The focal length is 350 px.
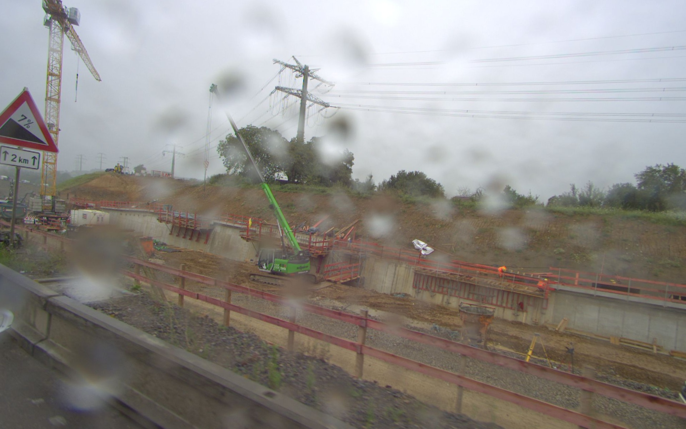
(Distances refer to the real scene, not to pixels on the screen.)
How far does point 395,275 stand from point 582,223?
57.1ft

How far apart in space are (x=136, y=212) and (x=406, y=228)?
164 ft

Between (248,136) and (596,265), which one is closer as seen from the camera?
(596,265)

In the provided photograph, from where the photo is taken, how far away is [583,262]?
27607 millimetres

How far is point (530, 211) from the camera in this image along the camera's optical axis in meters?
34.8

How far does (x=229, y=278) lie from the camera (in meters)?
29.2

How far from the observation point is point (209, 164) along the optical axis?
3497 cm

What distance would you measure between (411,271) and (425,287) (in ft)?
6.10

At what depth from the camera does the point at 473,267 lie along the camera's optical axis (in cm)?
3018

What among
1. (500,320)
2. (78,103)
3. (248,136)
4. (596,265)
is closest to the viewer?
(78,103)

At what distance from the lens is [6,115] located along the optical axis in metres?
6.28

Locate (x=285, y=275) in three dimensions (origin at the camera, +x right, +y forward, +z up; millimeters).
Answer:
(-4754, 28264, -3961)

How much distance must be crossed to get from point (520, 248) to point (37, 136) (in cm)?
3222

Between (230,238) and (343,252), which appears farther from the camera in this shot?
(230,238)

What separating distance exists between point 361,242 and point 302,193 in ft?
73.3

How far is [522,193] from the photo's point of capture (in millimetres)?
43359

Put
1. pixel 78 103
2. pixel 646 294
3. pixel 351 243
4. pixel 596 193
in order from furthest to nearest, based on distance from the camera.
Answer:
pixel 596 193 → pixel 351 243 → pixel 646 294 → pixel 78 103

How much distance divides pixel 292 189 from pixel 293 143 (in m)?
21.4

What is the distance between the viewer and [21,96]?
644cm

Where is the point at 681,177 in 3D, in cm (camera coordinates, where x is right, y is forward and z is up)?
(3701, 3870, 489)

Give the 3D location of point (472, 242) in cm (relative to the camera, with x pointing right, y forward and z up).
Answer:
(1191, 3295, -170)

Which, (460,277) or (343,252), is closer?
(460,277)

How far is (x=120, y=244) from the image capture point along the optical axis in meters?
39.8
